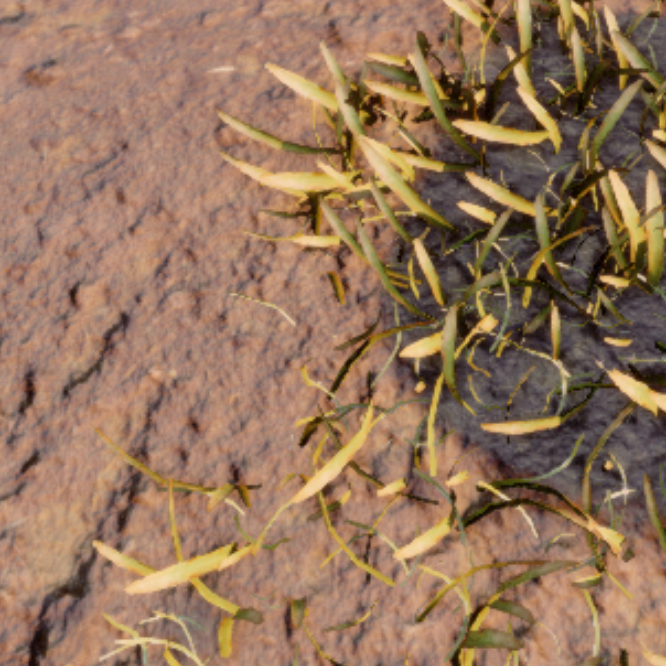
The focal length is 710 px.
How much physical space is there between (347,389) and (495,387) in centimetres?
76

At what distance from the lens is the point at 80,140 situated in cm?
502

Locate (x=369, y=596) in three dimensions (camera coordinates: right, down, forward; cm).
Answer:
(20, 113, 330)

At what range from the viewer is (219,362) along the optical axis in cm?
401

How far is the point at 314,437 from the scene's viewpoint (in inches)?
145

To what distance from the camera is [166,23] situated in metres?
5.41

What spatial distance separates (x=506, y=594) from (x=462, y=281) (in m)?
1.59

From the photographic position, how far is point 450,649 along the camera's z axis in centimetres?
311

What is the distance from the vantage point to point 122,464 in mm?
3918

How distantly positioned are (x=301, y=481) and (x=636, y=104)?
3044 millimetres

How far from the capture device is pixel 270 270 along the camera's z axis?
13.7 ft

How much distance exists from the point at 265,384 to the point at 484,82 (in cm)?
237

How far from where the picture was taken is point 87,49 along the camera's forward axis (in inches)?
214

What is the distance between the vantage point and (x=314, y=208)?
12.9ft

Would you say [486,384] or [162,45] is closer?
[486,384]

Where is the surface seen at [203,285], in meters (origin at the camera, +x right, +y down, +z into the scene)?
(-0.69, -0.30, 4.25)

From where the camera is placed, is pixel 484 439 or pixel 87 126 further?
pixel 87 126

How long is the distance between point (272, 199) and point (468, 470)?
2.05 metres

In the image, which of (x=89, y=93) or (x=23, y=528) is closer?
(x=23, y=528)

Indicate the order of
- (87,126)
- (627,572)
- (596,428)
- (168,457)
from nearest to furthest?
(627,572)
(596,428)
(168,457)
(87,126)

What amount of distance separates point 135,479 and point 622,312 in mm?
2606

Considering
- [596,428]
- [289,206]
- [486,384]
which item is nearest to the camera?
[596,428]

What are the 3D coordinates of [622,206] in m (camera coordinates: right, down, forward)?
(1.33, -0.58, 3.01)
